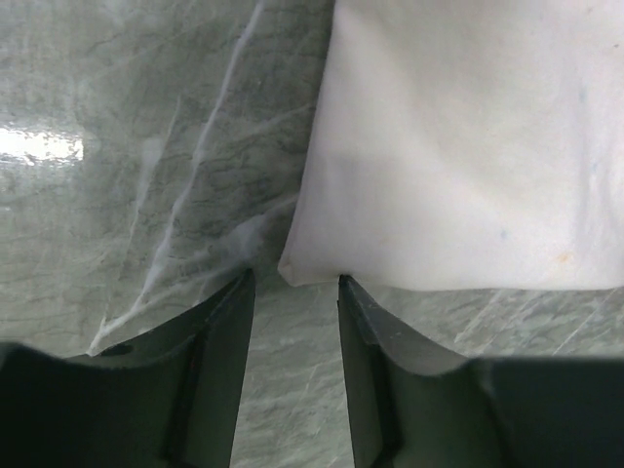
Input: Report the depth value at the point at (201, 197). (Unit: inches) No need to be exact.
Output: Somewhere near 5 inches.
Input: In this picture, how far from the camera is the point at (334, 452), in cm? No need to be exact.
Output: I'd estimate 24 centimeters.
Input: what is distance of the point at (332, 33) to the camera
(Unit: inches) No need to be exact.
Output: Somewhere near 5 inches.
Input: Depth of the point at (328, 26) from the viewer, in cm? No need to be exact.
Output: About 12 centimeters.
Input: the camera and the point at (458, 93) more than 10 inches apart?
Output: No
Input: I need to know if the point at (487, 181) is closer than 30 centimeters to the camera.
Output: Yes
